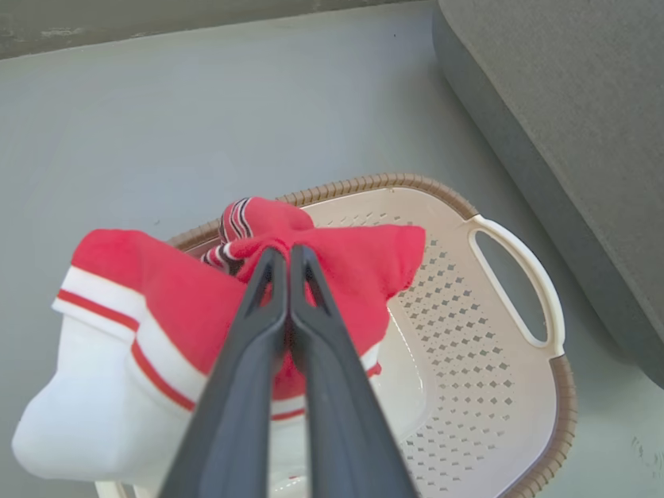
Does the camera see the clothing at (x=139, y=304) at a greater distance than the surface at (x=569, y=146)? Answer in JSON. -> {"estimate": false}
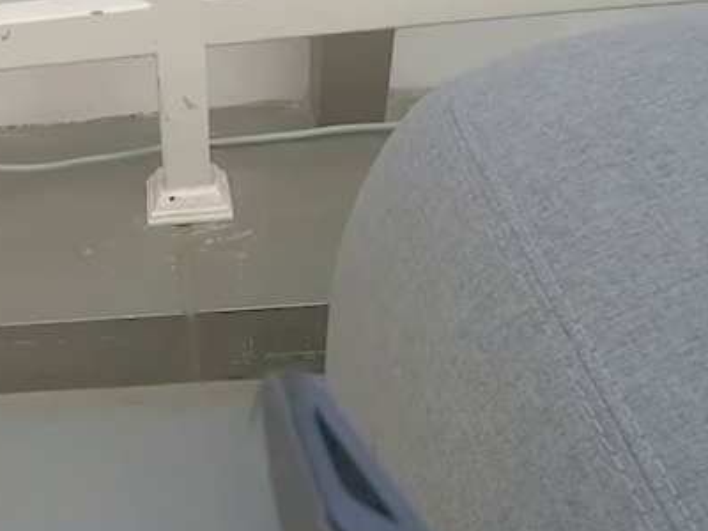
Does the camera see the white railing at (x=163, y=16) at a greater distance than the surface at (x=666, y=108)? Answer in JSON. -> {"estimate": true}
